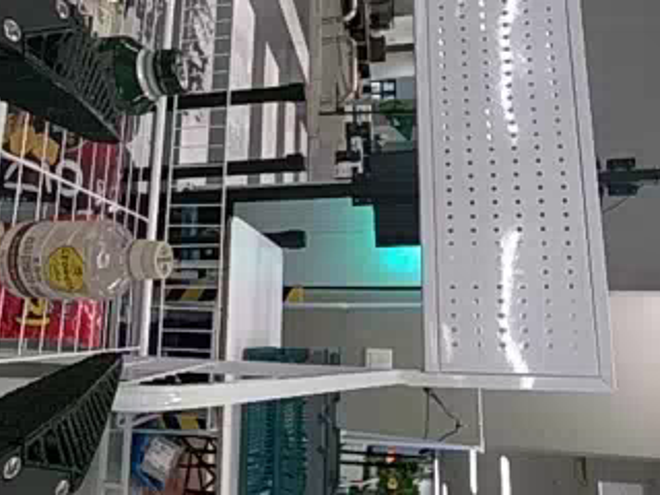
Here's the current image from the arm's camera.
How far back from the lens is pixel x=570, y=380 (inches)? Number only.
17.2
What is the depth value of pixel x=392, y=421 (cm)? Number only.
200.0
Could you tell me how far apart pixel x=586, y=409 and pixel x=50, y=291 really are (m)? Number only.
2.152
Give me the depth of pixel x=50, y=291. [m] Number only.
0.295
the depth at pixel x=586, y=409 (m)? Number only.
1.927
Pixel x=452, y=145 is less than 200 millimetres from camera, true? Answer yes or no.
No
